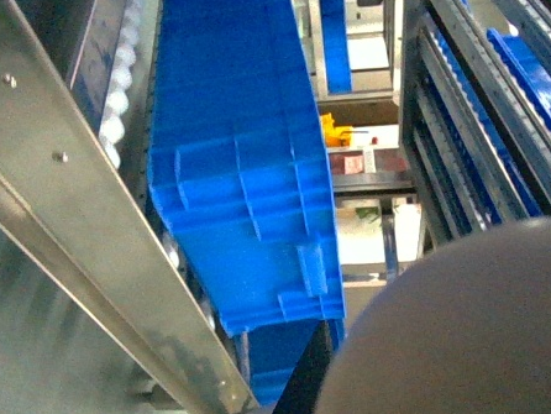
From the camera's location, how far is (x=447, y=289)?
72 millimetres

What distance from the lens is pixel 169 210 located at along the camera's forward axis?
45.5 centimetres

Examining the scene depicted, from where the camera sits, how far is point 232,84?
1.637 ft

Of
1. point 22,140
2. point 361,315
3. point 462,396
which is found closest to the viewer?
point 462,396

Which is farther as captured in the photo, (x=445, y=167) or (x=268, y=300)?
(x=445, y=167)

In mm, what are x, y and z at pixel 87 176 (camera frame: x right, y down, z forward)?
(-125, -20, 347)

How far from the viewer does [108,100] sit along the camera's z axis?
1.320 ft

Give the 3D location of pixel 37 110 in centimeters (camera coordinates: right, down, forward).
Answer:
(-13.8, -5.6, 30.6)

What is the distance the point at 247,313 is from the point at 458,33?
79.6 cm

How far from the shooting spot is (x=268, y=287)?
21.83 inches

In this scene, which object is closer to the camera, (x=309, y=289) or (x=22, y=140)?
(x=22, y=140)

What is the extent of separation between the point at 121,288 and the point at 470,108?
0.932 m

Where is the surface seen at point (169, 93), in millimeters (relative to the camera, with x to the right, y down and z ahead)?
(-102, -111, 505)

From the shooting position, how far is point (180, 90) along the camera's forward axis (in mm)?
506

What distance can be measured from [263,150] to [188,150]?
0.221 ft

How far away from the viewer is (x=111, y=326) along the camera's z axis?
454 millimetres

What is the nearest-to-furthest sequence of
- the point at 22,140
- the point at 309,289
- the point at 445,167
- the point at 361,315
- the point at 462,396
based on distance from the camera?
the point at 462,396, the point at 361,315, the point at 22,140, the point at 309,289, the point at 445,167

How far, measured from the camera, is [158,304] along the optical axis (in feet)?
1.477

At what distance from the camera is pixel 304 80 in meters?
0.485

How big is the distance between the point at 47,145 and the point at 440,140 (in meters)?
1.152

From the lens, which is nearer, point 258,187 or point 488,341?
point 488,341

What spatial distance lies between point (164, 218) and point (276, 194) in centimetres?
10.2

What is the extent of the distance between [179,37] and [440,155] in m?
1.031
